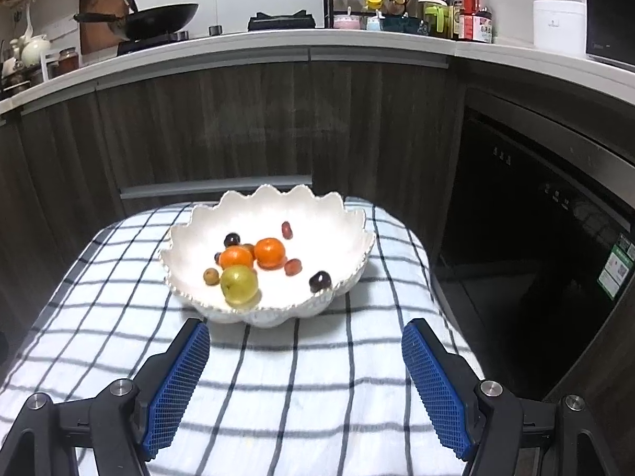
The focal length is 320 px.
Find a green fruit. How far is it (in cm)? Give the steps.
Location: (239, 281)
Opposite edges: (221, 288), (257, 281)
Apparent span = √((257 - 221)² + (288 - 281)²) = 37 px
Real span ≈ 4.5 cm
Depth = focal length × real span / apparent span = 320 × 4.5 / 37 = 38.9 cm
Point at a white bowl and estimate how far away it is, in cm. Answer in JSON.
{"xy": [332, 241], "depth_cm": 48.2}
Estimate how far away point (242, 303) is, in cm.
38.4
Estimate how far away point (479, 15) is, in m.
0.640
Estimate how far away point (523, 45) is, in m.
0.669
